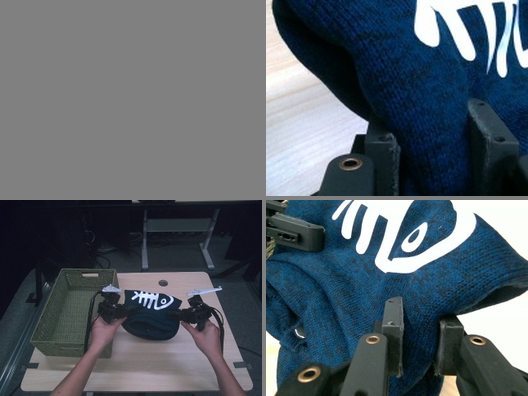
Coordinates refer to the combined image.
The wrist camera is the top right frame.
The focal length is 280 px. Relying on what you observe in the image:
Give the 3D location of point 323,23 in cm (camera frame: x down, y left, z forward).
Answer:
(-2.0, 2.0, 7.8)

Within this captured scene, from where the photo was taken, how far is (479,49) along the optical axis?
105mm

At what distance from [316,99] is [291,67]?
0.049m

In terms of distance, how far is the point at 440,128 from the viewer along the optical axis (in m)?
0.081

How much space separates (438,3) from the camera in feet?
0.306

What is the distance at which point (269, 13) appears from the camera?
1.117 feet

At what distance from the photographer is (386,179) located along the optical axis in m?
0.078

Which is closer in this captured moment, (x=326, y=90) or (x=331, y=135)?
(x=331, y=135)

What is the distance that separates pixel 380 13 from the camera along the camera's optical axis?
0.266ft

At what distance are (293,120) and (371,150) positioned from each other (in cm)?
21.6

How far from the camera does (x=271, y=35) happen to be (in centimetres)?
32.3

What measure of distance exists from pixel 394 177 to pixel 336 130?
0.678 feet

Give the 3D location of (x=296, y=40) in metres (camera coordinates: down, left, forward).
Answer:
(-0.018, 0.032, 0.091)

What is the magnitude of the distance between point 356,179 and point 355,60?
0.111 ft

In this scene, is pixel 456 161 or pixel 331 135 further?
pixel 331 135

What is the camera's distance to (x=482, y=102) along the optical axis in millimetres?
95

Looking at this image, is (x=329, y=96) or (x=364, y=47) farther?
(x=329, y=96)
